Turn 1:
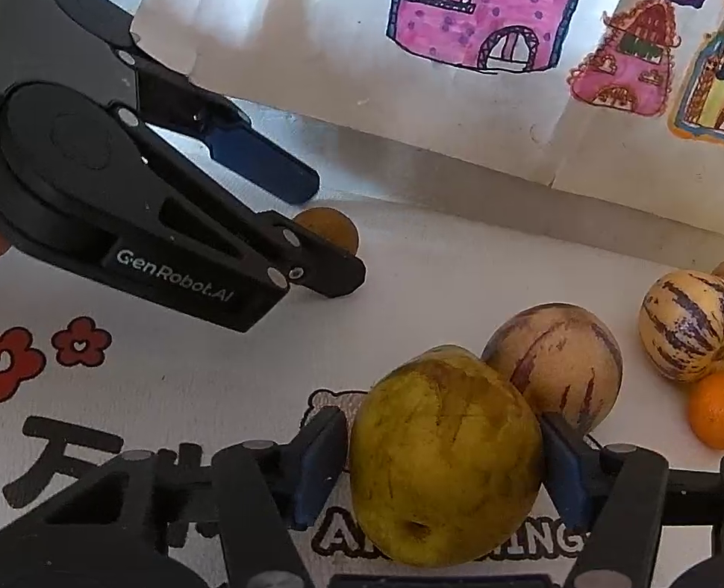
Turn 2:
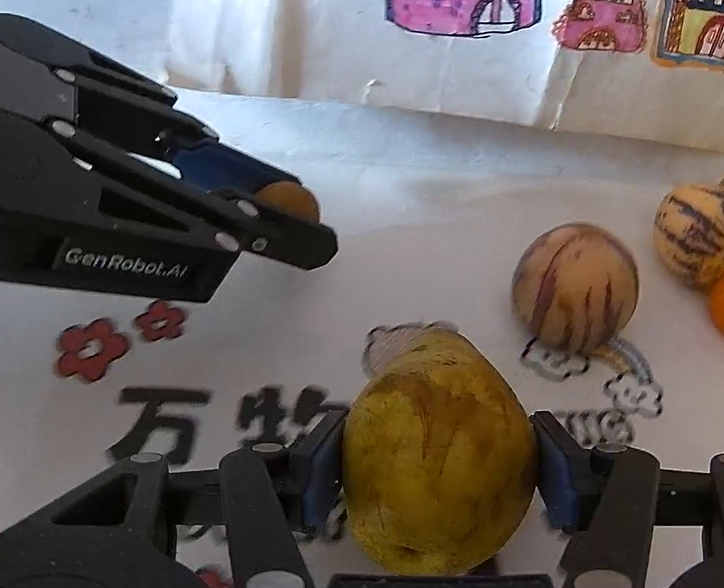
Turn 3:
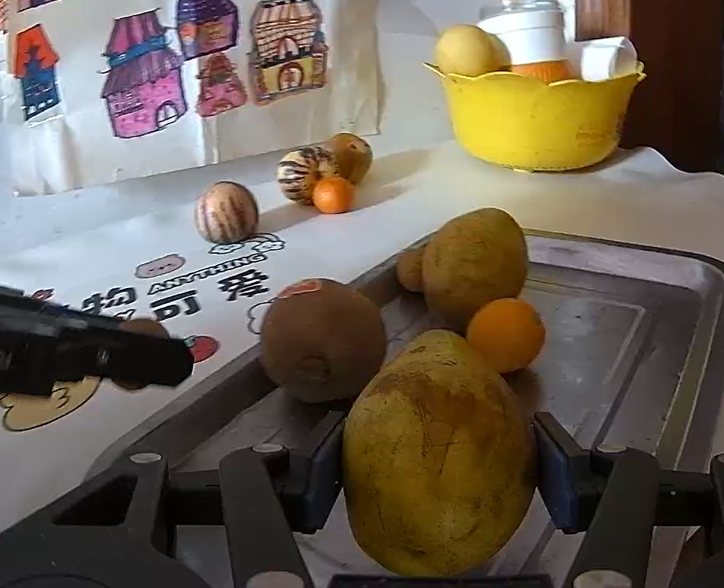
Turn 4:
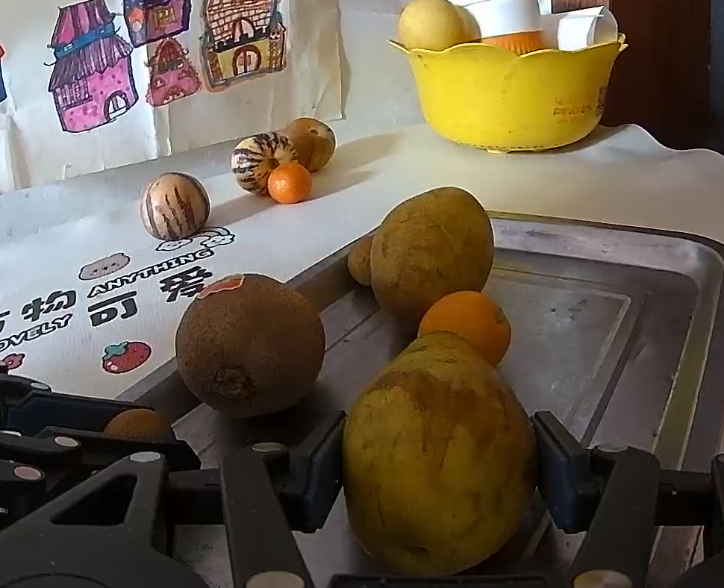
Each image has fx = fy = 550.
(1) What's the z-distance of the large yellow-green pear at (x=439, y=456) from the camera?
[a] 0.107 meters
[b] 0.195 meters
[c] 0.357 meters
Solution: a
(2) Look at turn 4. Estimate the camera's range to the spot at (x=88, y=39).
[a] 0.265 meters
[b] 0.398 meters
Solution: b
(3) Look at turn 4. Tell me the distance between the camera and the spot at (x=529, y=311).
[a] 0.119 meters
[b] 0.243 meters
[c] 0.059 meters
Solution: b
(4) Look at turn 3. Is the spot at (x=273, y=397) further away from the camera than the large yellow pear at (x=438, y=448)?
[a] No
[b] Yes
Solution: b
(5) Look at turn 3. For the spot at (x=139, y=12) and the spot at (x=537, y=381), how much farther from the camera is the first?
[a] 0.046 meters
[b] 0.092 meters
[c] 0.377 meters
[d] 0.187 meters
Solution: d
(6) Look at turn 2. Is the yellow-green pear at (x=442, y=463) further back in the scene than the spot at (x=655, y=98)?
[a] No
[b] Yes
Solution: a
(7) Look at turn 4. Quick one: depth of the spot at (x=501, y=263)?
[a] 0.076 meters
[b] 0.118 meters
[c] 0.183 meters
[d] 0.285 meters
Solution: d
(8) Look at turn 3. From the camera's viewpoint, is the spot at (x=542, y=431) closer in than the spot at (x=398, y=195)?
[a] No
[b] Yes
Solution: b
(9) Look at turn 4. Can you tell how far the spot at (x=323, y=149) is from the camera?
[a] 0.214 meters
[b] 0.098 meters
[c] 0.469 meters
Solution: c
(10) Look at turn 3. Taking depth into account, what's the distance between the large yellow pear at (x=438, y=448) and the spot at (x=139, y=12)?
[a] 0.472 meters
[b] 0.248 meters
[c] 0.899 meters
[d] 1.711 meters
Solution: a
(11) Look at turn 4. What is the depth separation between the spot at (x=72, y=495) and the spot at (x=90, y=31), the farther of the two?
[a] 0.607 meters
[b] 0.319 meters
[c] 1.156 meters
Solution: b
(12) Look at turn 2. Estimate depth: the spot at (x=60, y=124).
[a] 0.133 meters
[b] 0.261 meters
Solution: a
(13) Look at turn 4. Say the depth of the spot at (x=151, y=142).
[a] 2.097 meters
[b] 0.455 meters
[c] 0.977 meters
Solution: b
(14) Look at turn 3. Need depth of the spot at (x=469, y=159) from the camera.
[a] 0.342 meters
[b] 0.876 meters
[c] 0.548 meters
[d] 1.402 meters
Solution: c
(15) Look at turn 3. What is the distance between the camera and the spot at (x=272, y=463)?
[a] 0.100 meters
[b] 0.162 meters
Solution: a
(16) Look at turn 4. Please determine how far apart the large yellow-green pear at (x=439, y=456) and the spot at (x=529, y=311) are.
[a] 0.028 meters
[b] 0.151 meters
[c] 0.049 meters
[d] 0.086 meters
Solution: b
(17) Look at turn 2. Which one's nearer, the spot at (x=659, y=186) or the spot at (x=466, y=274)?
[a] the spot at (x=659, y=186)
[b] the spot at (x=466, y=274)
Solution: b
